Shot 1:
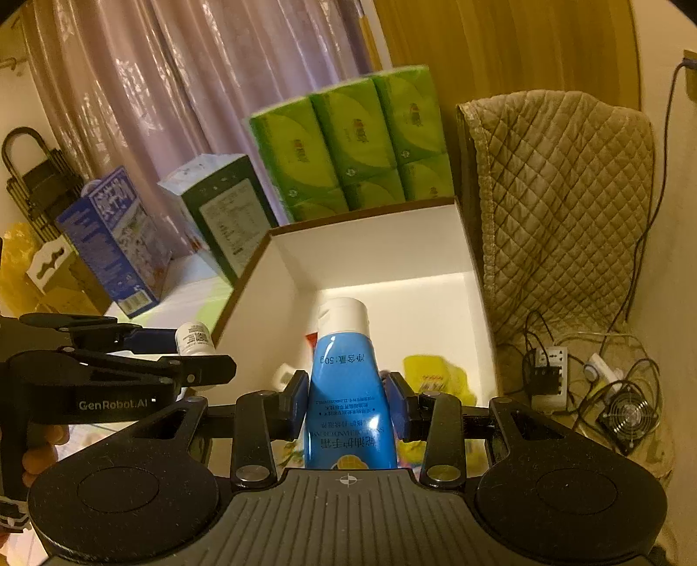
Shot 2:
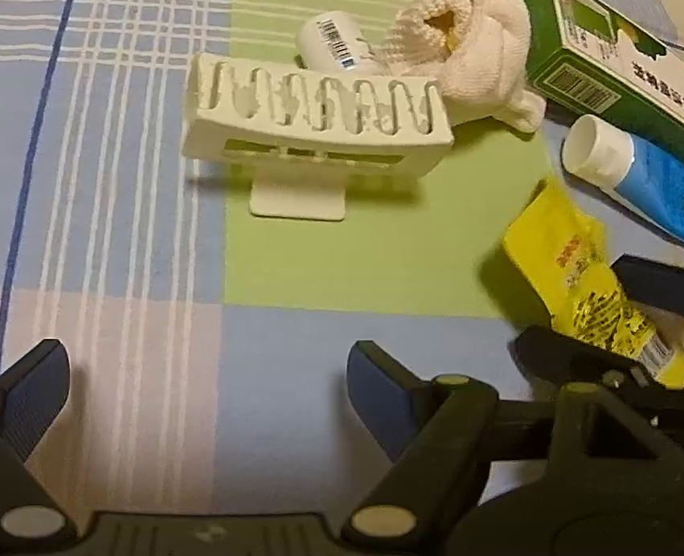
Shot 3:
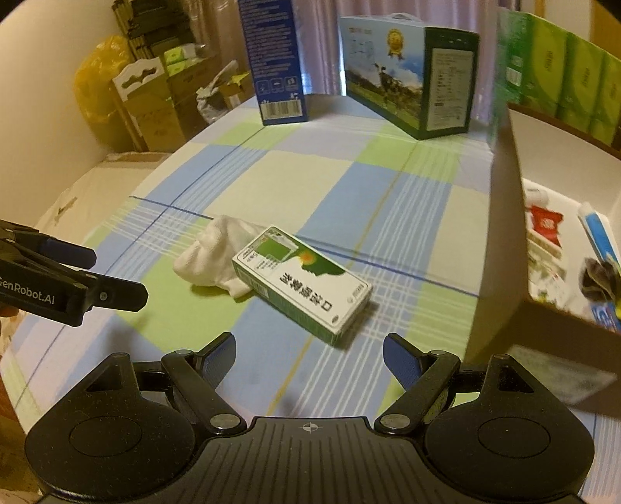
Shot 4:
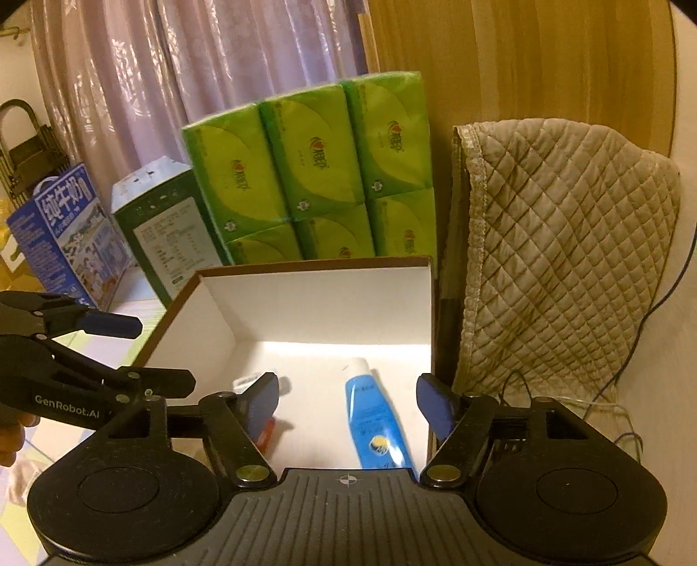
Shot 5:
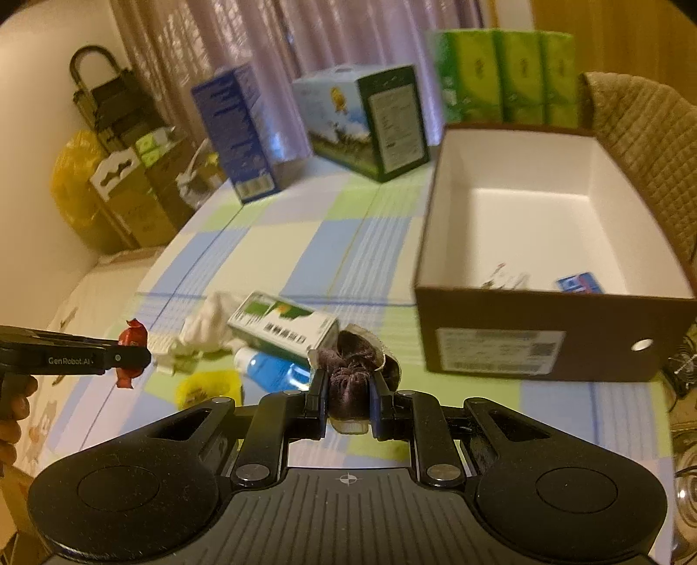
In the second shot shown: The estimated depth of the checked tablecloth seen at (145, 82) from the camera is 21.7 centimeters.
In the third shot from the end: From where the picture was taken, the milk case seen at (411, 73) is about 36.1 centimeters away.
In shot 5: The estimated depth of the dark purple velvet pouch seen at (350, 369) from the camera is 13.4 centimeters.
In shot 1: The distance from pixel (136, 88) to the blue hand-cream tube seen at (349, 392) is 173.6 centimeters.
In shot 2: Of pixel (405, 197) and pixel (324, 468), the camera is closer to pixel (324, 468).
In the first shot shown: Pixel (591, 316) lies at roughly 61.3 centimeters from the camera.
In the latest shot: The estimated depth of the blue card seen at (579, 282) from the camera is 27.8 centimeters.
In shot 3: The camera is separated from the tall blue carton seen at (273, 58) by 40.8 centimeters.
